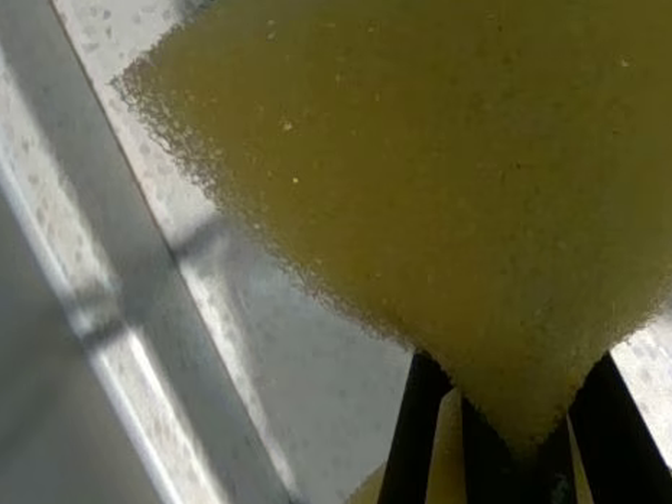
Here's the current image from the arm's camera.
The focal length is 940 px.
1. I want to know how far the spot at pixel [32, 250] is from the camera.
25.1 centimeters.
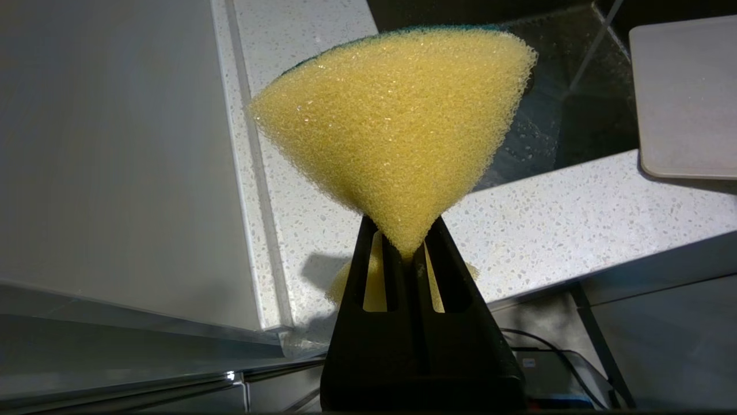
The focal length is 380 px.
2. I want to know how far the spot at pixel [57, 226] is from the camera.
10.9 centimeters.
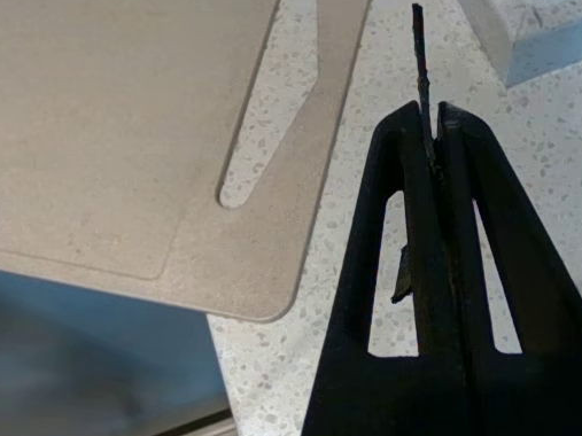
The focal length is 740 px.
3. I want to know how far the spot at pixel [156, 124] is from the camera.
36.8 centimeters.
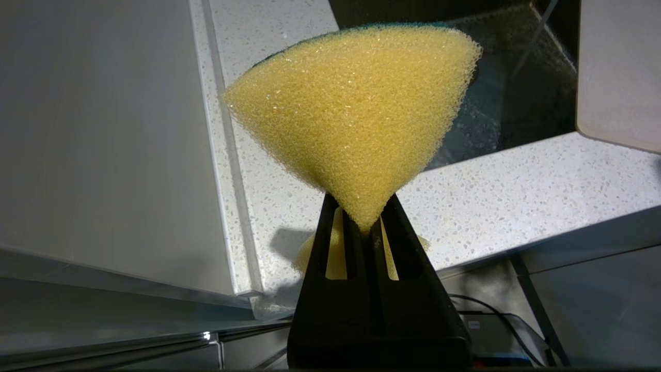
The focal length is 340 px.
4. I want to know how far the spot at pixel [9, 307] is from the camera.
10.9 centimeters.
